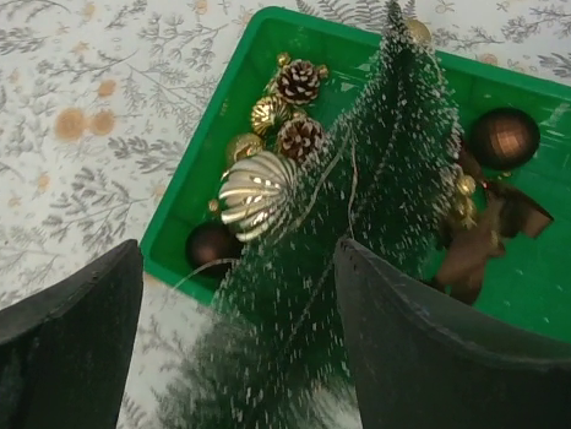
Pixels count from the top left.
How far must the end effector move forward until its tips are level with the tree?
0.4in
For alignment with the tray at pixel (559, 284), what lateral step should the arm take?
A. 9.3in left
B. 9.3in right
B
How far apart are the fingertips and the dark ball at pixel (504, 140)?
A. 15.7in
B. 22.2in
C. 31.2in
D. 11.2in
D
Given the gripper's current pointing direction, how far ahead of the fingertips is the tray?
A. 1.7in
B. 0.8in
C. 3.6in
D. 7.7in
C
